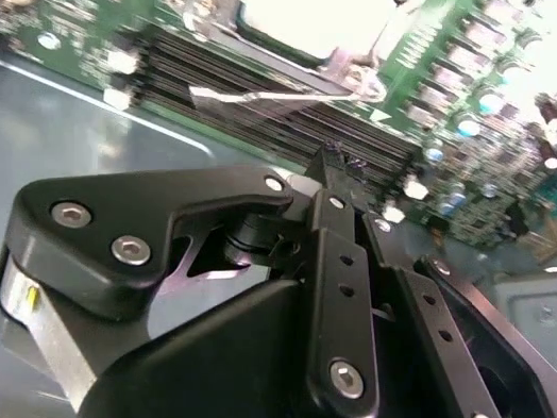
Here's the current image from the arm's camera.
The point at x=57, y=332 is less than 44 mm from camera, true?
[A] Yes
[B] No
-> B
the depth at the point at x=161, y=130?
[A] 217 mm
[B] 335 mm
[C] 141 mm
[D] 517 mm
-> A
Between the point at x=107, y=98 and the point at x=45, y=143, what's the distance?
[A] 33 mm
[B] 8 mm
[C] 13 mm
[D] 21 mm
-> A
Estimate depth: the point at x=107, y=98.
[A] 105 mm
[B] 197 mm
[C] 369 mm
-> B
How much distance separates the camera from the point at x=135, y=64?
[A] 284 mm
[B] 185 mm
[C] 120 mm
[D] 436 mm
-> B
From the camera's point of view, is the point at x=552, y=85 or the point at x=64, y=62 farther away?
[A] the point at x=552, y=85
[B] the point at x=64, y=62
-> B
